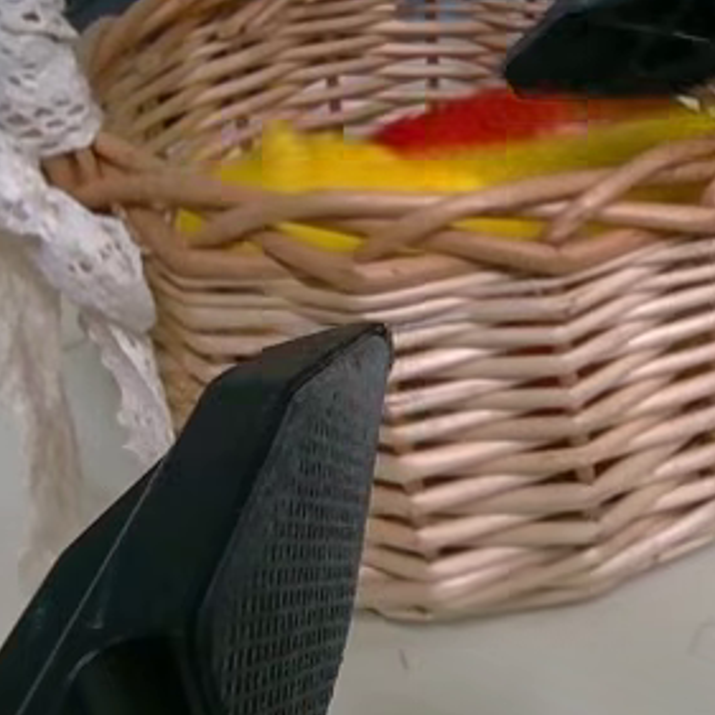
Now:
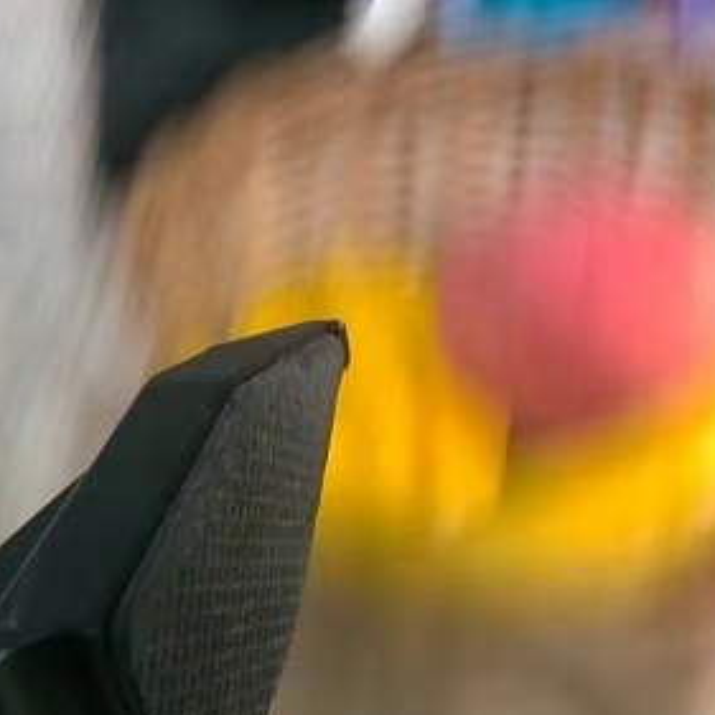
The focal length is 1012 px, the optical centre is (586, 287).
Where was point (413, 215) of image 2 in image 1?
[343, 101]
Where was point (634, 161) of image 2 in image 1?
hidden
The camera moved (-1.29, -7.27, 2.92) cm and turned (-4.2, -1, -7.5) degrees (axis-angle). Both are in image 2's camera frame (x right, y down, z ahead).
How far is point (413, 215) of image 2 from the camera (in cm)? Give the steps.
Match in image 1: (343, 101)
Lens distortion: small
Corrected for the turn = (343, 101) rotated by (4.2, 1, 7.5) degrees = (389, -5)
Parallax in y = -5 − 215 = -220 px
Pixels from centre = -5 − 287 = -292 px
Depth = (focal length × move down − pixels from centre × move ahead) ÷ parallax = (1012 × (-7.27) − (-292) × 2.92) ÷ (-220) = (-7357.24 − (-852.64)) ÷ (-220) = -6504.6 ÷ (-220) = 29.6 cm
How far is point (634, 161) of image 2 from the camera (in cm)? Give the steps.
Match in image 1: hidden, so can't triangulate
Estimated depth ≈ 29.6 cm
